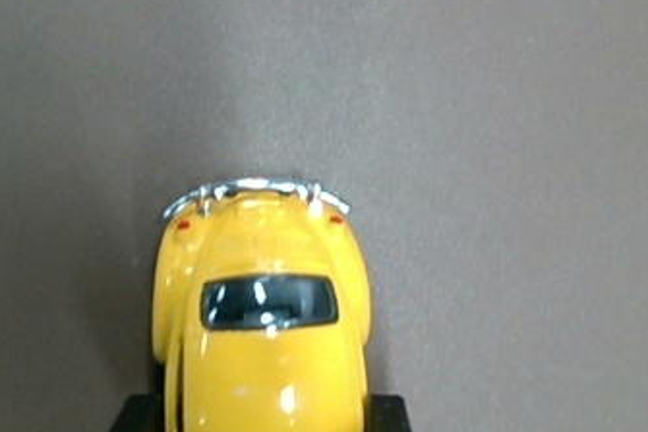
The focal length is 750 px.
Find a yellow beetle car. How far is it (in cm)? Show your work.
Location: (260, 303)
Edges: (165, 394), (366, 392)
Apparent size = sqrt((366 - 165)**2 + (394 - 392)**2) = 201 px
Actual size ~ 3.7 cm
Distance = focal length * actual size / apparent size = 750 * 3.7 / 201 = 13.8 cm
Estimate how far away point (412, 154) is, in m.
0.174
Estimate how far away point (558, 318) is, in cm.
17.8
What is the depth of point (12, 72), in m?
0.161
